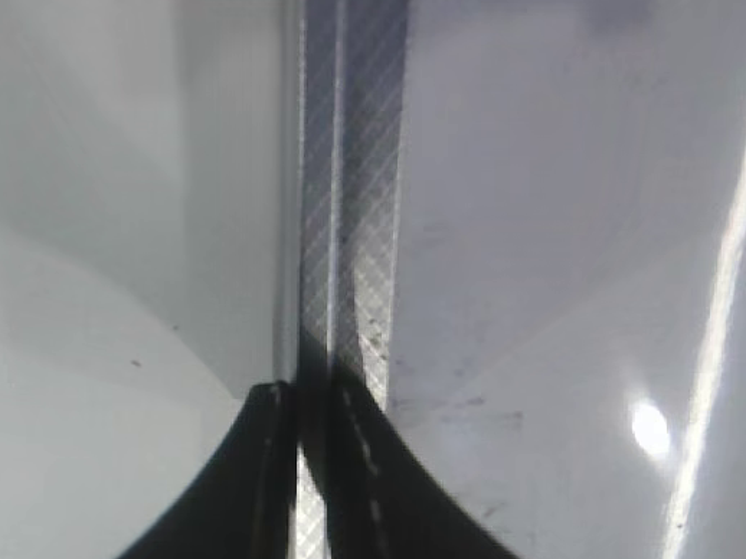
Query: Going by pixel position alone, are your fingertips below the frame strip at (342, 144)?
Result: Yes.
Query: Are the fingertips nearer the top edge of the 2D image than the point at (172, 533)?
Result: Yes.
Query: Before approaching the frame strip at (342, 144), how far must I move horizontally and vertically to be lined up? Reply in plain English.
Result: Jog 4 millimeters right and 51 millimeters up.
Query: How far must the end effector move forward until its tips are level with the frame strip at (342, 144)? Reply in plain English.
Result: Roughly 10 millimeters.
